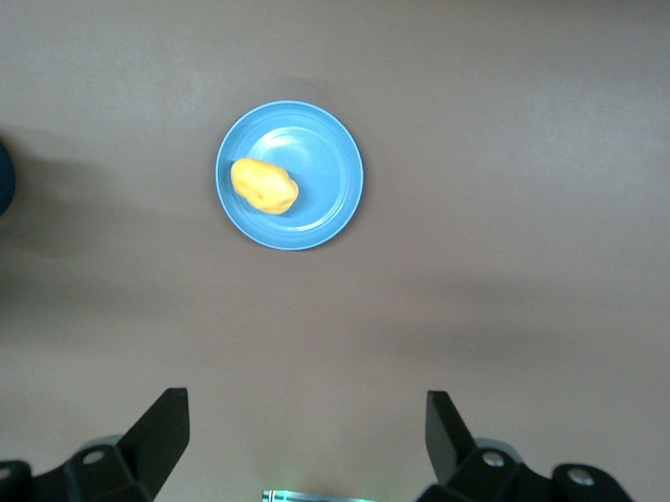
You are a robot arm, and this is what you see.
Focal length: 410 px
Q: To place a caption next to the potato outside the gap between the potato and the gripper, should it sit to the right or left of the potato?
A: Left.
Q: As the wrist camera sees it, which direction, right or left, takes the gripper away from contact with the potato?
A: Right.
